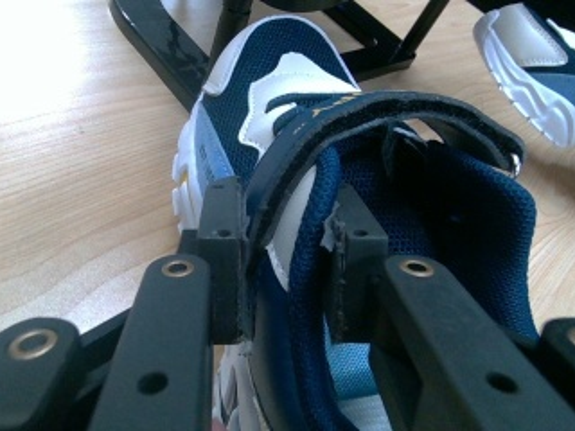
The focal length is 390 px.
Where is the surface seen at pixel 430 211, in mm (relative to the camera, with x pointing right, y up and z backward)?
(37, 1, -107)

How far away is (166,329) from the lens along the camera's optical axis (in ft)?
0.19

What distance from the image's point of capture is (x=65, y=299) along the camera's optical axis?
163 mm

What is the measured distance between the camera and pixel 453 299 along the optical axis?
0.07 m

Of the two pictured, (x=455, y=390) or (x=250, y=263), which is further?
(x=250, y=263)

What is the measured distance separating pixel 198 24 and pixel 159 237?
21.4 cm

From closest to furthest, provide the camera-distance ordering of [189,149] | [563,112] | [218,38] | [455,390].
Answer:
[455,390], [189,149], [218,38], [563,112]

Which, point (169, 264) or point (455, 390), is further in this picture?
point (169, 264)

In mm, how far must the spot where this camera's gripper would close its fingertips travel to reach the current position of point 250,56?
82

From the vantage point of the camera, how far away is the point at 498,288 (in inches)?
3.73

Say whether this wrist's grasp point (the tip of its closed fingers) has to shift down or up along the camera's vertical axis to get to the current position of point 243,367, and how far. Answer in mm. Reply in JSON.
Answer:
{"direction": "down", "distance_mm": 37}

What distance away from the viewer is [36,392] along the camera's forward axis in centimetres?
4.8

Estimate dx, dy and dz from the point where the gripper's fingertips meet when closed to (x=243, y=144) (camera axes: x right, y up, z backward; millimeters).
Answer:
(-13, 25, -12)

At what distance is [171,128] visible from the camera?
0.24 meters

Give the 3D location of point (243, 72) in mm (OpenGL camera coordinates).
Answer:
(-17, 56, -151)

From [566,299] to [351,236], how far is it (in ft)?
0.92

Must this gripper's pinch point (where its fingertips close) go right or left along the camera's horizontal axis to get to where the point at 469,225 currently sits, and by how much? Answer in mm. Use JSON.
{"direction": "right", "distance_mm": 45}

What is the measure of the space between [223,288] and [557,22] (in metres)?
0.35

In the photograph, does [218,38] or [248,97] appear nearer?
[248,97]

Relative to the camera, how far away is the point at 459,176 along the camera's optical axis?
0.10m

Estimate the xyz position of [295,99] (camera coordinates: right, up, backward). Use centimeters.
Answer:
(0.2, 3.8, -13.0)

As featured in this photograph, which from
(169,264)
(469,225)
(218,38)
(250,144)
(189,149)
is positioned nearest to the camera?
(169,264)

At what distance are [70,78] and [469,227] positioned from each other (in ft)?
0.81

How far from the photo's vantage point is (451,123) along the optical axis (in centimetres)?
9.1

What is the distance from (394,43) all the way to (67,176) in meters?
0.34

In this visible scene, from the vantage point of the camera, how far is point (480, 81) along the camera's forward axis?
45.6 cm

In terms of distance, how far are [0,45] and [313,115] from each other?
0.25 m
